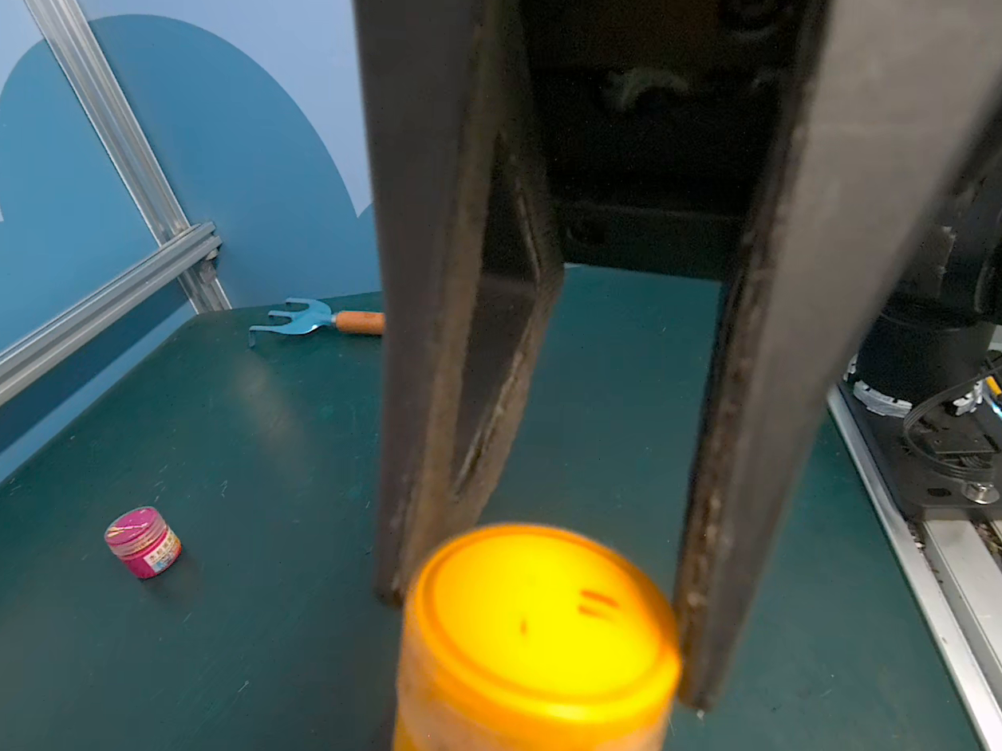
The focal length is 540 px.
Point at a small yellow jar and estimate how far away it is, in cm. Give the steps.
Position in the image: (537, 674)
Opposite edges: (398, 671), (672, 693)
Size in the image = sqrt((672 - 398)**2 + (693 - 671)**2) = 275 px
Physical size ~ 3.2 cm
Depth = focal length * physical size / size in the image = 540 * 3.2 / 275 = 6.3 cm
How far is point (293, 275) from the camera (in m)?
0.688
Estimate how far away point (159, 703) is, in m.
0.284
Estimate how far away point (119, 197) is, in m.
0.622
